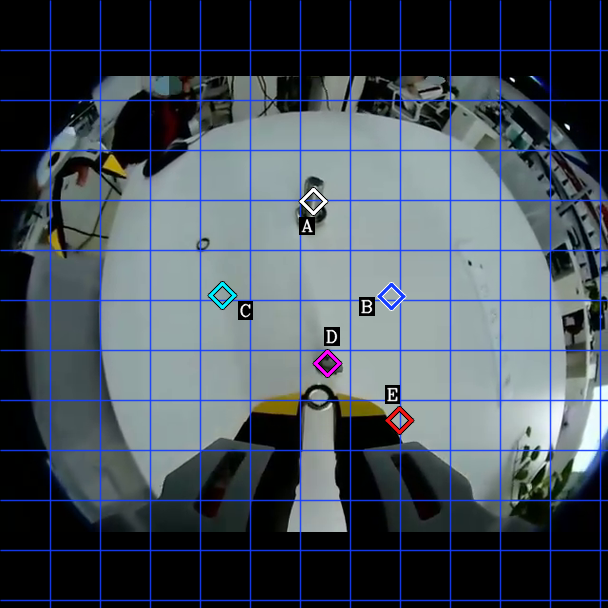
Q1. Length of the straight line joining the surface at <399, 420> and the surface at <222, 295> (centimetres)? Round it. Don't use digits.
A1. Twenty-four centimetres

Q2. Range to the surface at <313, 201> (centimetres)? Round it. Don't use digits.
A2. Nineteen centimetres

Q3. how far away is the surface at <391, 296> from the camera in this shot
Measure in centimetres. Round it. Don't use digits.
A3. Twenty-two centimetres

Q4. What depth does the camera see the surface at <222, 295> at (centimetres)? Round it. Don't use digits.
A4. Twenty centimetres

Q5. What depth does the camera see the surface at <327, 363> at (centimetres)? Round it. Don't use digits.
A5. Nineteen centimetres

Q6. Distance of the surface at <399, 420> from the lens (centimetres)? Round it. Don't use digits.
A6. Nineteen centimetres

